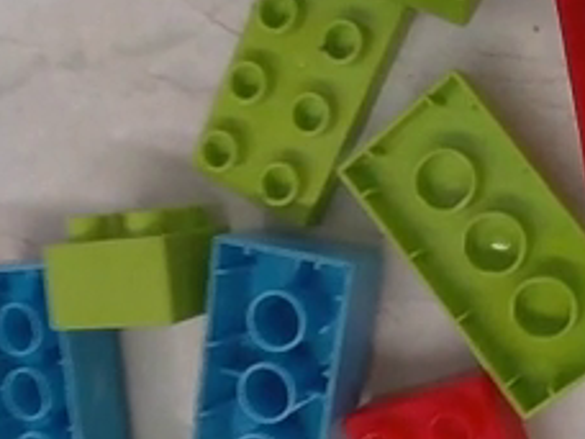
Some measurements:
Find the small lime cube. Give the pixel, then the depth in cm. Format: JSON -> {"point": [137, 268], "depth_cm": 21}
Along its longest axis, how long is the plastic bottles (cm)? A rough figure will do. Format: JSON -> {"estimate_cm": null}
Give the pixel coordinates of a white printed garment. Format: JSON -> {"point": null}
